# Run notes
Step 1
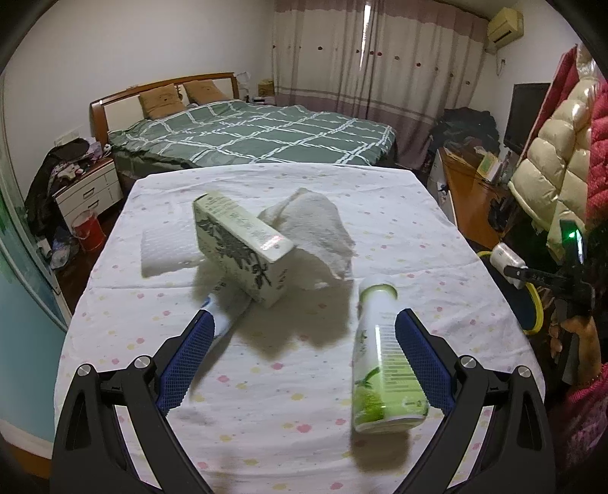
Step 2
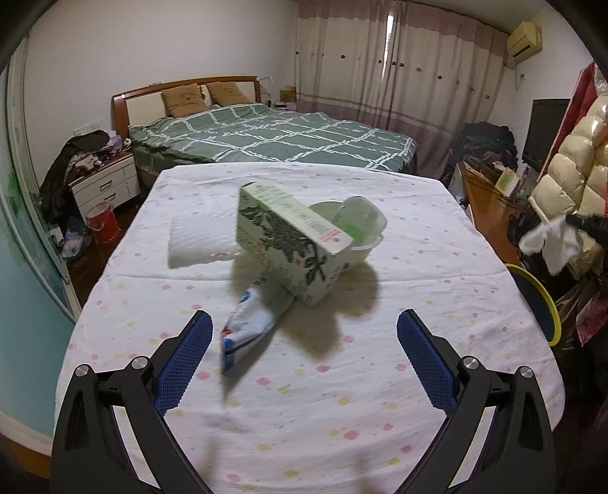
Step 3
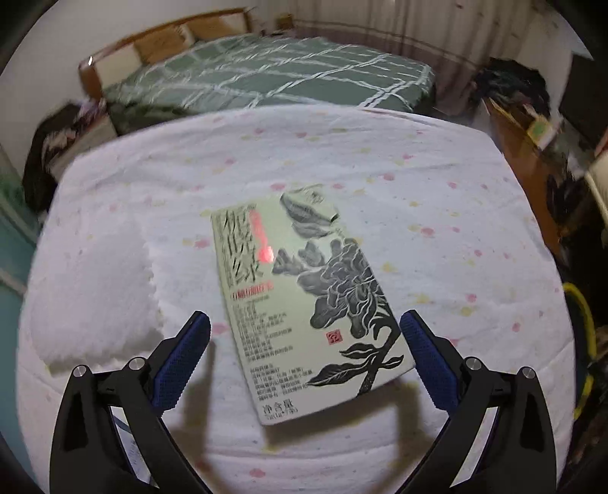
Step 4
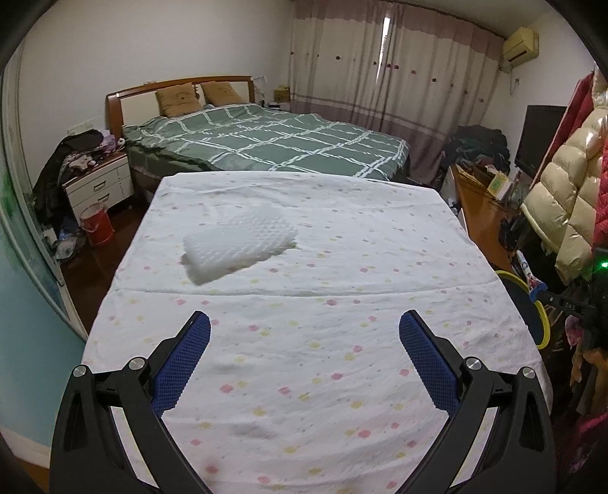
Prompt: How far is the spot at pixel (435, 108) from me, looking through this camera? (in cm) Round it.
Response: 211 cm

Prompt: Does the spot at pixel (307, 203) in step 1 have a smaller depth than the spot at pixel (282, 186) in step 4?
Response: yes

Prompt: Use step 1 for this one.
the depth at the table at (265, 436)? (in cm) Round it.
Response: 14 cm

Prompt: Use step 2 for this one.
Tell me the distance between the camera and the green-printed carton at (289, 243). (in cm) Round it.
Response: 19 cm

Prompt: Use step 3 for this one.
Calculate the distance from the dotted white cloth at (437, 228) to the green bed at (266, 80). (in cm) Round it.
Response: 95 cm

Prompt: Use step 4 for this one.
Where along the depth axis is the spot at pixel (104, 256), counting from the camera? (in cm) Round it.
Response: 114 cm

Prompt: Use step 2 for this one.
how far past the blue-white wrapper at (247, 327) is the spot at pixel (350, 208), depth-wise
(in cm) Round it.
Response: 5 cm

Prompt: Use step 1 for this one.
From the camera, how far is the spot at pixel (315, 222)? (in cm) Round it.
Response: 22 cm

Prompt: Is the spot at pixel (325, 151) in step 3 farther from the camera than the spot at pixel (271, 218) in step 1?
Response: no

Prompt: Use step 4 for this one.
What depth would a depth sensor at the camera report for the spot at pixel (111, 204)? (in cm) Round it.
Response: 134 cm

